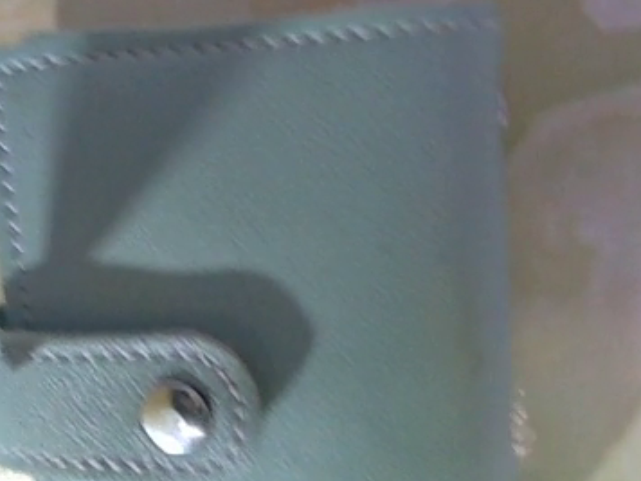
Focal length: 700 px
the card holder near (263, 262) alignment move from the gripper axis = Left: 0.005 metres and up: 0.019 metres
required lateral move for the metal stud near (177, 417) = Left
